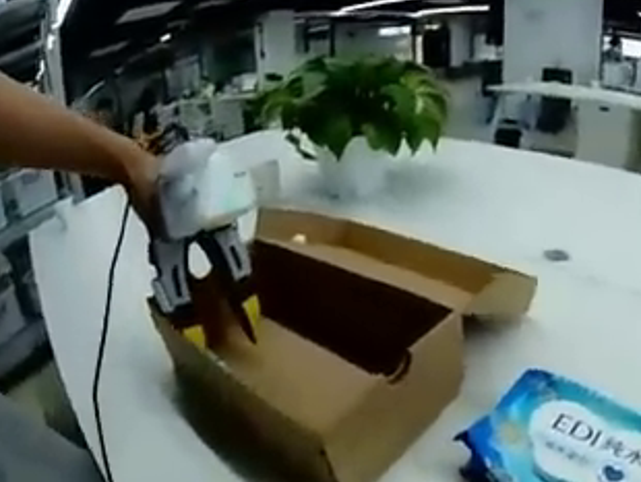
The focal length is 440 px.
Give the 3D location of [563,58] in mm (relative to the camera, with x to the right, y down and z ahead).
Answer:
(2841, -2475, 4636)

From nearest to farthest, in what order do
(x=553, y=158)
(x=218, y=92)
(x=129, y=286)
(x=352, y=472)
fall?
(x=352, y=472) < (x=129, y=286) < (x=553, y=158) < (x=218, y=92)

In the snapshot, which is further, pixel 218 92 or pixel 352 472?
pixel 218 92

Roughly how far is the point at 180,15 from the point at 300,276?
21.266 feet

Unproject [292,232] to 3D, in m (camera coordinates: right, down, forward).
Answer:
(-0.037, -0.011, 0.573)

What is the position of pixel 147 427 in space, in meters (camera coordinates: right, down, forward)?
(-0.185, 0.171, 0.390)

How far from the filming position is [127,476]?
335 millimetres

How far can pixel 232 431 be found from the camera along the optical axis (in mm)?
366

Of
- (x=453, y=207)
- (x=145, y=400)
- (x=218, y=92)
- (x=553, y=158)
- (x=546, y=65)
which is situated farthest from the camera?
(x=218, y=92)

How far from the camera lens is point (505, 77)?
5.108 metres

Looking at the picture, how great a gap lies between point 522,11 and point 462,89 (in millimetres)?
1454

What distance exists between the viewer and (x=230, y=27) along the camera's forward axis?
5.887 metres

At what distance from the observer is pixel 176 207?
350mm

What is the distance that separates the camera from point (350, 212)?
813 millimetres

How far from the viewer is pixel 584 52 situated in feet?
14.727

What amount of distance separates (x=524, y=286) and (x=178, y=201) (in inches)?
13.02

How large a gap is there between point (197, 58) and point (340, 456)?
6.577 m

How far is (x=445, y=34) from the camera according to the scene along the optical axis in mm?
5437

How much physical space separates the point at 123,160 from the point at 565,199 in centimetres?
74.6

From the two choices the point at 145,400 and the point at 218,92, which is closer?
the point at 145,400

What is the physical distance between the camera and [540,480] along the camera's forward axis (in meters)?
0.221

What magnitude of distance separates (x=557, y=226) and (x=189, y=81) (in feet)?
20.525

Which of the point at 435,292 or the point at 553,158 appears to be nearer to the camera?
the point at 435,292
